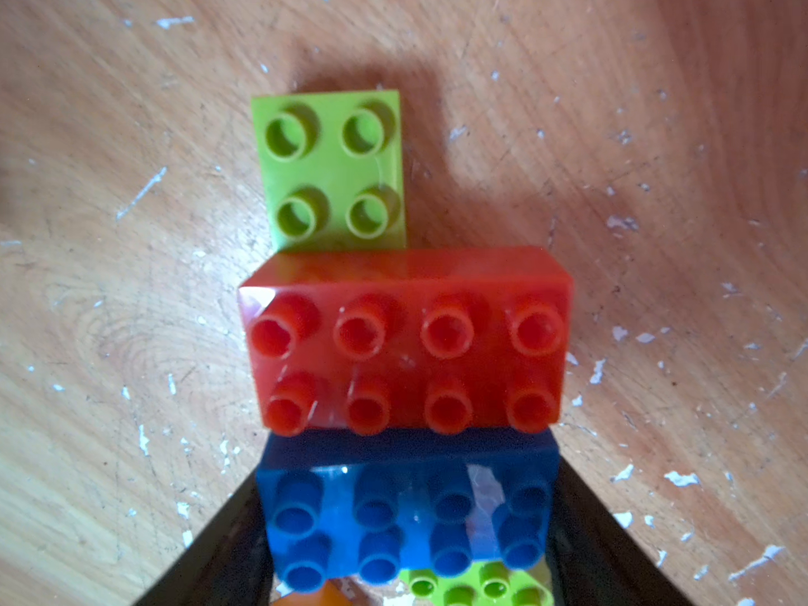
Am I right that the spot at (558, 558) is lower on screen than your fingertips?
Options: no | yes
yes
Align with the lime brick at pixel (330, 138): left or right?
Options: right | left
left
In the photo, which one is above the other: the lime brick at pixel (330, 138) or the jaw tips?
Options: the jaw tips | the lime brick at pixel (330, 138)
the lime brick at pixel (330, 138)
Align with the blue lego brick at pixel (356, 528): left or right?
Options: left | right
left
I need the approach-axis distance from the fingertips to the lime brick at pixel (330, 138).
20 mm
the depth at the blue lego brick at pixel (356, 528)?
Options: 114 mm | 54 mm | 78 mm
78 mm
